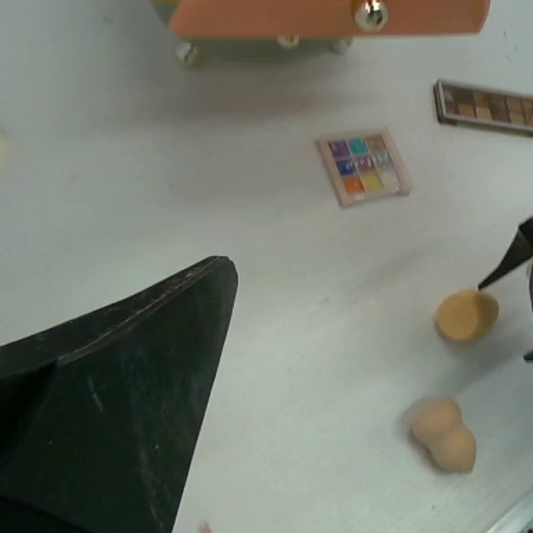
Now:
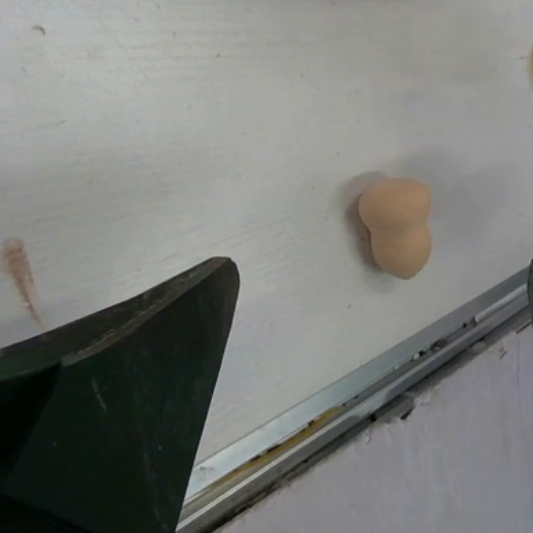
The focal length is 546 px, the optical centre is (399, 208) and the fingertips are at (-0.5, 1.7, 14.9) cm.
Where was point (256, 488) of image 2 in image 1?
out of view
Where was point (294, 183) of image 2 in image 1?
[362, 430]
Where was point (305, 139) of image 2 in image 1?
[361, 397]
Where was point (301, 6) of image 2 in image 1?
[334, 315]
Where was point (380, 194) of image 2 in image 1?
[422, 415]
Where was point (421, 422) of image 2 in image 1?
out of view
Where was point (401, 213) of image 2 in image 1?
[440, 423]
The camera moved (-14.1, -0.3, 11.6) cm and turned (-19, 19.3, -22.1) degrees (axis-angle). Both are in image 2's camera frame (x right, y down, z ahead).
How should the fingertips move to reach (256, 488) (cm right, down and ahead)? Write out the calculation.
In image 1: out of view, so can't triangulate
Estimated depth ≈ 26.5 cm
Right of the camera = (x - centre x) × depth / focal length = (256 - 399) × 26.5 / 546 = -6.9 cm
Down from the camera = (y - centre y) × depth / focal length = (488 - 208) × 26.5 / 546 = 13.6 cm
Offset = (right, down, depth) - fingertips = (-6.9, 13.6, 26.5) - (-0.5, 1.7, 14.9) = (-6.4, 11.9, 11.6) cm
Would the fingertips close on that exact spot? no
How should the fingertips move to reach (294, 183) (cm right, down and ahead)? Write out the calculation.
In image 1: (362, 430)
Lens distortion: small
Without the rotation = (362, 430) rotated by (19, -19.3, 22.1) degrees = (126, 186)
Disparity in x = 126 - 294 = -168 px
Pixels from centre = 126 - 399 = -273 px
Depth = (focal length × move right - pixels from centre × move ahead) / disparity = (546 × (-14.1) - (-273) × 11.6) / (-168) = (-7698.6 - (-3166.8)) / (-168) = -4531.8 / (-168) = 27.0 cm
Right of the camera = (x - centre x) × depth / focal length = (294 - 399) × 27.0 / 546 = -5.2 cm
Down from the camera = (y - centre y) × depth / focal length = (183 - 208) × 27.0 / 546 = -1.2 cm
Offset = (right, down, depth) - fingertips = (-5.2, -1.2, 27.0) - (-0.5, 1.7, 14.9) = (-4.7, -2.9, 12.1) cm
Would the fingertips close on that exact spot? no
